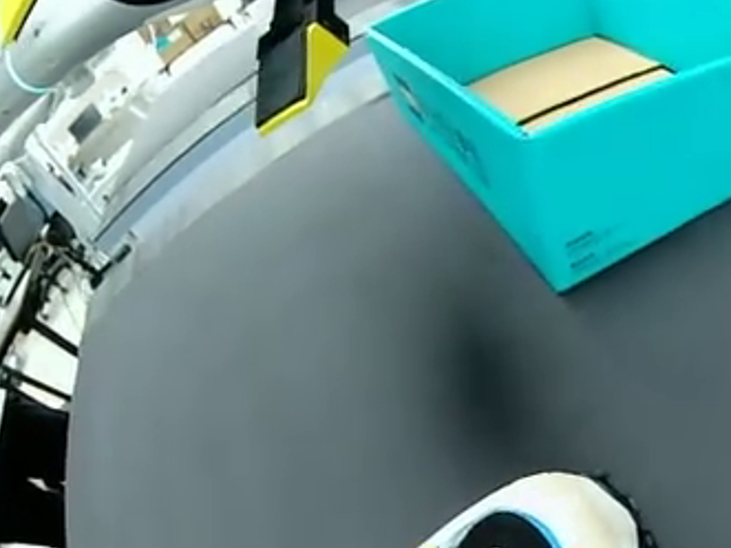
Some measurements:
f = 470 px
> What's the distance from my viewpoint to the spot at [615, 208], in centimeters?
26.8 cm
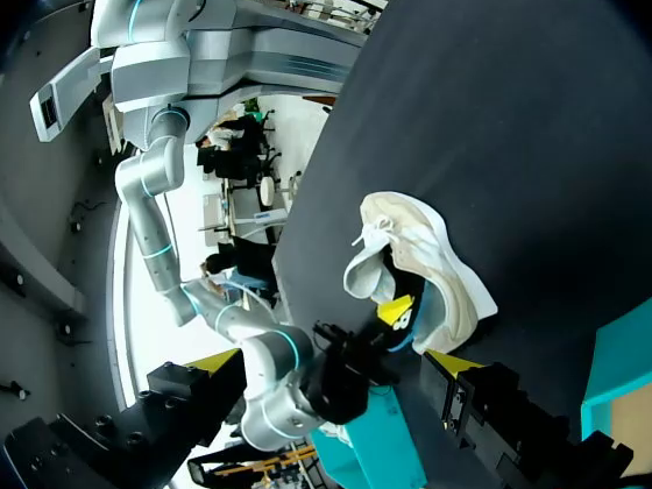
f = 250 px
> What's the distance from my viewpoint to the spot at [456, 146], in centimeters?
29.4 cm
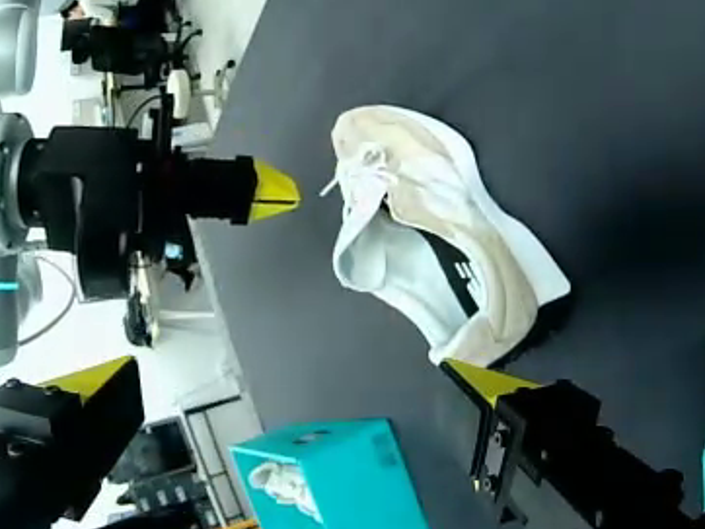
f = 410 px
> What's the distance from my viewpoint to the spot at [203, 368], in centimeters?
308.2 cm
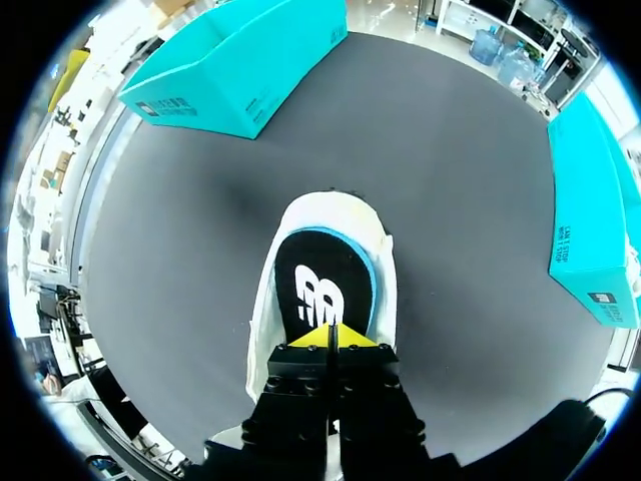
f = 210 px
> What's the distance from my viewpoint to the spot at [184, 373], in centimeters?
20.8 cm
